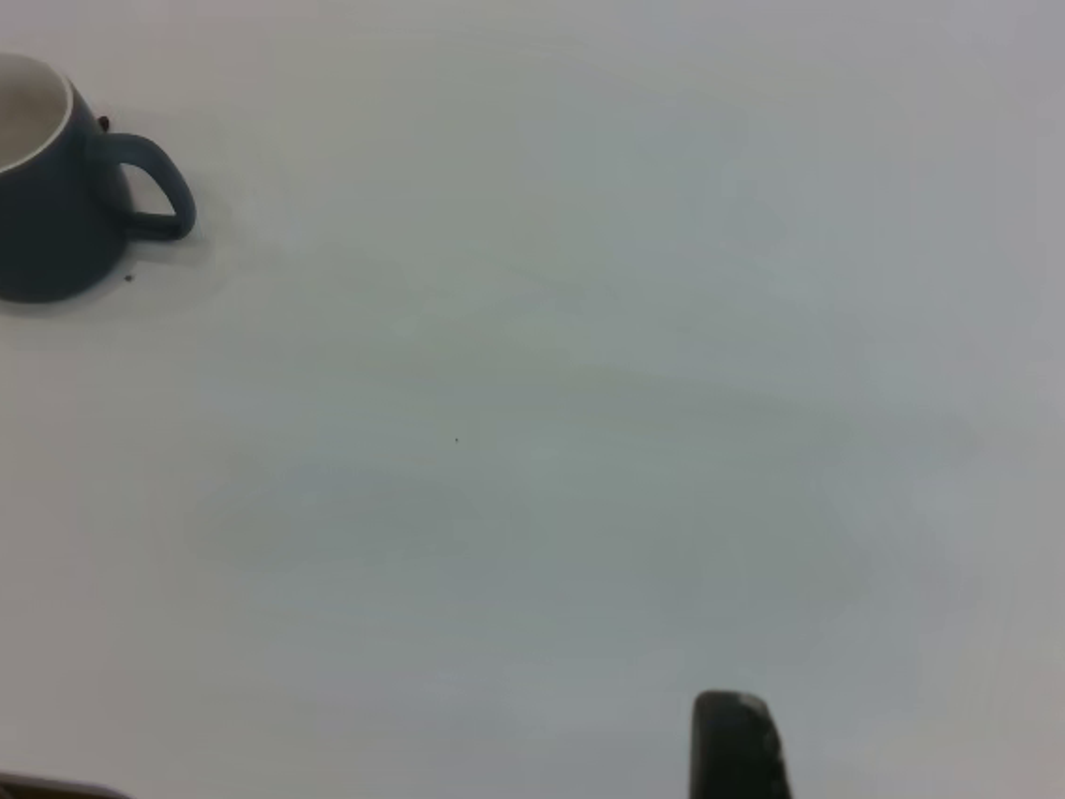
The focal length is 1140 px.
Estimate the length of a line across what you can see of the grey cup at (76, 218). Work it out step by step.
Physical size ≈ 9.9 cm
Endpoints: (76, 90), (76, 295)
Apparent size = 295 − 90 = 205 px
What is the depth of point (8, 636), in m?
0.482
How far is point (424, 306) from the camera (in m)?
0.569
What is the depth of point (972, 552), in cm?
50.8
